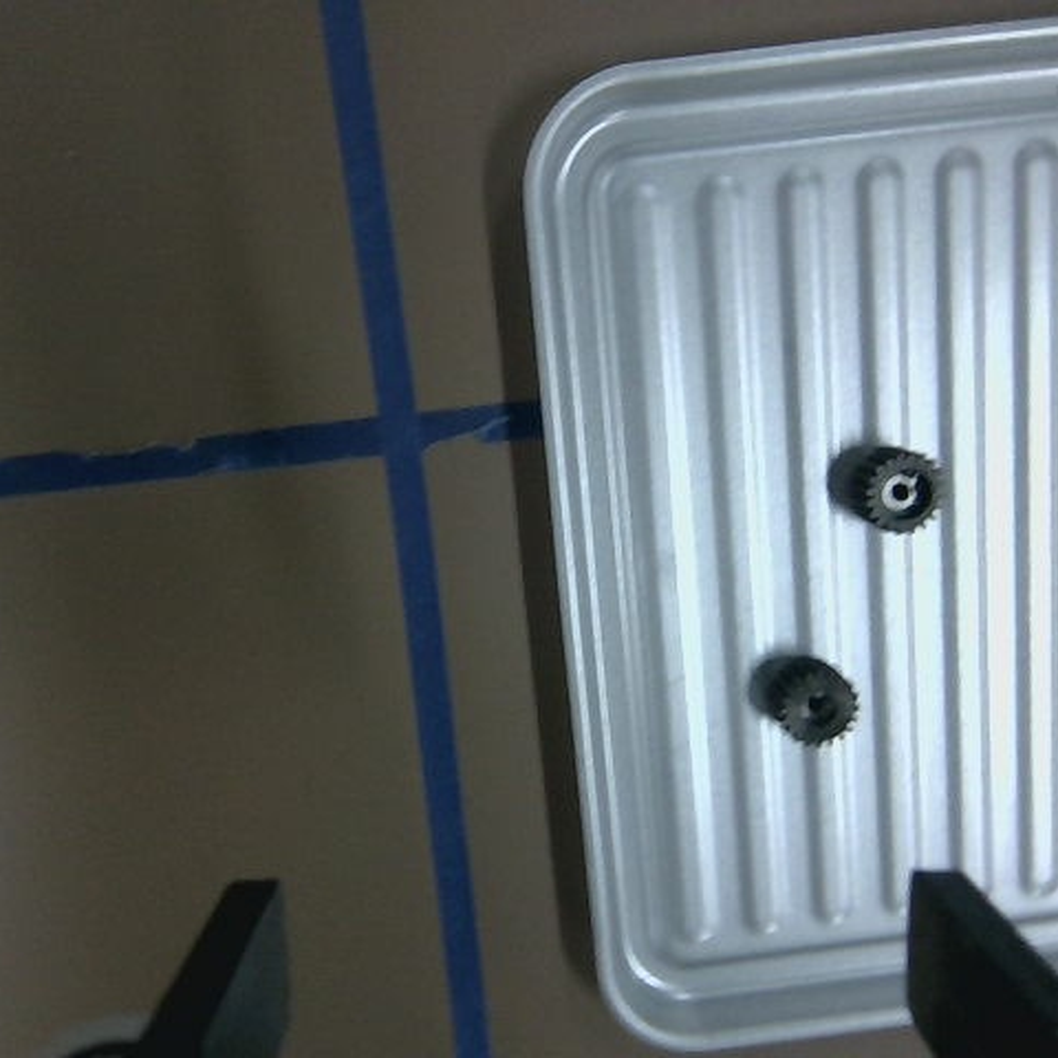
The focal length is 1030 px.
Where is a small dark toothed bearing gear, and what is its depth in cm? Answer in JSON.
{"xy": [810, 695], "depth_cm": 27.0}
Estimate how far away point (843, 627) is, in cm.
27.9
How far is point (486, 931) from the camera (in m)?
0.292
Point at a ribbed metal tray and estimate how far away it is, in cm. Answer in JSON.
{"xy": [918, 241], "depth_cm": 26.0}
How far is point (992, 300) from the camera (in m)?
0.264
